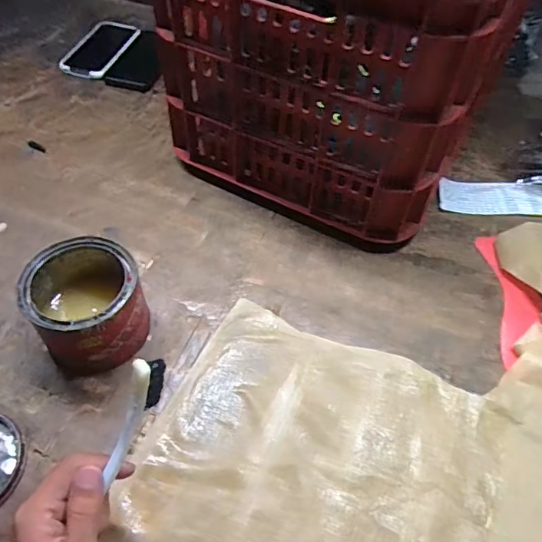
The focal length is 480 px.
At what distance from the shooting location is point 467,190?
2.102ft

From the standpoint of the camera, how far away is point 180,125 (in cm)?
61.2

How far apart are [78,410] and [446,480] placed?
13.41 inches

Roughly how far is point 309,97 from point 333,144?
58mm

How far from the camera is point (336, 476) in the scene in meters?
0.424

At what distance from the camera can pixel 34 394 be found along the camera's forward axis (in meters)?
0.459

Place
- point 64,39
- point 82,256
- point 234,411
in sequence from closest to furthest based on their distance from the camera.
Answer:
point 234,411, point 82,256, point 64,39

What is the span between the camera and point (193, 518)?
400 mm

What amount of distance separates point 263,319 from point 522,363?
26.1 cm

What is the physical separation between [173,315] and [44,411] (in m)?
0.153

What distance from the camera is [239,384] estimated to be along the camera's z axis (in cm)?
47.5

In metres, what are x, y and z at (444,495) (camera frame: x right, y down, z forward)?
(0.151, 0.195, 0.417)

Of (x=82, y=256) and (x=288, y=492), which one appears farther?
(x=82, y=256)

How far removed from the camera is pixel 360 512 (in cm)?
40.6

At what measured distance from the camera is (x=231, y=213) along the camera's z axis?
61.2cm

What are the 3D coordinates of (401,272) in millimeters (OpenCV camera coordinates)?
(153, 2, 561)

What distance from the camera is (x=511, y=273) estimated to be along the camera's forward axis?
1.790 feet

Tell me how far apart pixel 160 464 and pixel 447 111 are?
1.348ft

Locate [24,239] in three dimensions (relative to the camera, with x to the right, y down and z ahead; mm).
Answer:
(-300, -39, 586)

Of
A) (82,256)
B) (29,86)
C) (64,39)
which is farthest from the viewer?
(64,39)

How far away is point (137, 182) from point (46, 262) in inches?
8.52

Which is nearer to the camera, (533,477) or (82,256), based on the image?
(533,477)

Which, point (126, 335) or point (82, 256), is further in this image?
point (82, 256)
